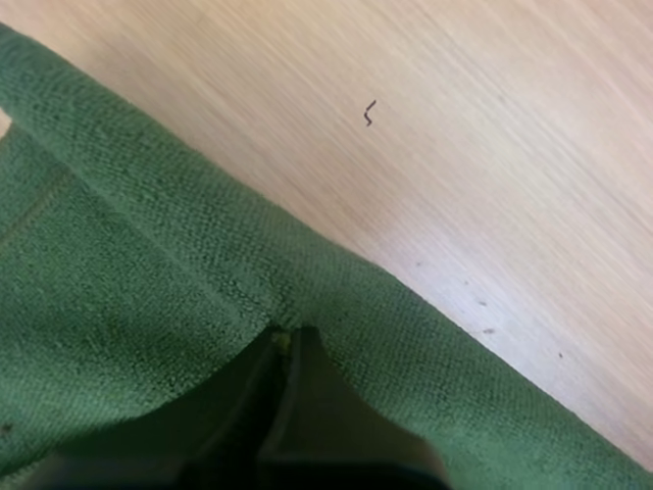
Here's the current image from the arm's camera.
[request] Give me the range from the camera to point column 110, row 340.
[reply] 140 mm
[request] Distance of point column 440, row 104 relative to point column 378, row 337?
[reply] 89 mm
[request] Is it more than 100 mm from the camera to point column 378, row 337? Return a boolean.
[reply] true
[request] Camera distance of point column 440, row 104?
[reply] 149 mm
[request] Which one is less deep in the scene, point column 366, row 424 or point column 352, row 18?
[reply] point column 366, row 424
